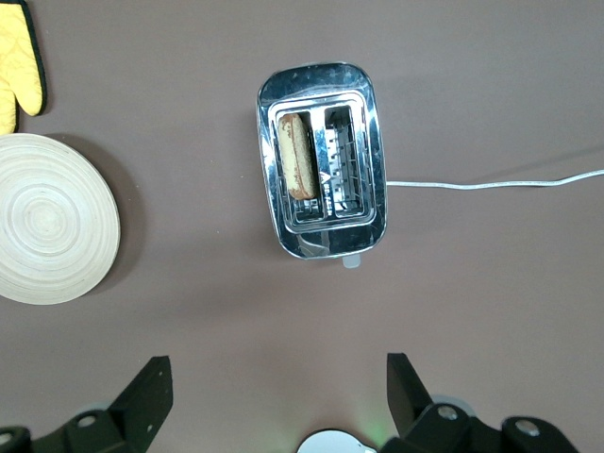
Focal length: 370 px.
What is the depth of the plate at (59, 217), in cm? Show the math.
Physical span ≈ 28.5 cm
Edges: (59, 142), (59, 302)
Apparent span = 302 - 142 = 160 px
Distance from the camera = focal length · physical span / apparent span = 370 · 28.5 / 160 = 65.9 cm
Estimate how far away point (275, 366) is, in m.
0.714
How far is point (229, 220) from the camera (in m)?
0.668
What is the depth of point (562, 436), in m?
0.094
